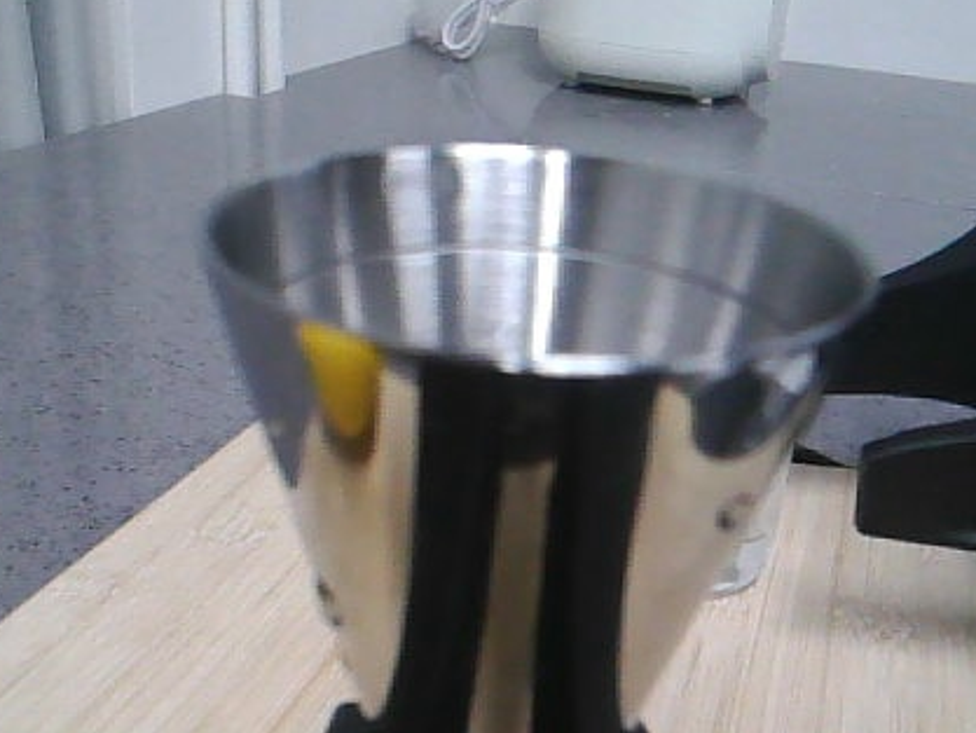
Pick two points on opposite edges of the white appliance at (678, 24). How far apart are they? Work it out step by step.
Real size ≈ 20.1 cm
Edges: (539, 24), (780, 24)
Apparent size = 780 − 539 = 241 px
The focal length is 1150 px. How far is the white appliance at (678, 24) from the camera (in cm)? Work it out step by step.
Distance from the camera = focal length × real size / apparent size = 1150 × 20.1 / 241 = 95.9 cm
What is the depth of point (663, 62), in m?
0.956
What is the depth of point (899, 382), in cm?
31.7
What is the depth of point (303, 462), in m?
0.077
